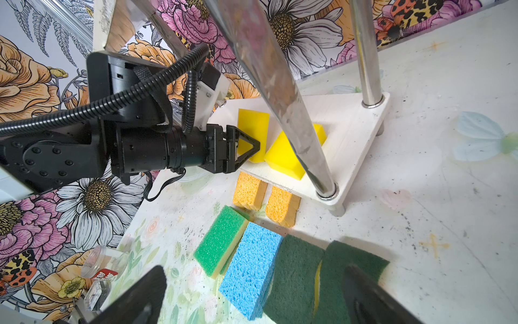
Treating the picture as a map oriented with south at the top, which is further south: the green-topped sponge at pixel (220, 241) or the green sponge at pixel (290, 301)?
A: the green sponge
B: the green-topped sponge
B
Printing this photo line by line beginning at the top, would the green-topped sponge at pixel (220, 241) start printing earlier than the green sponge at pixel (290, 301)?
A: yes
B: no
A
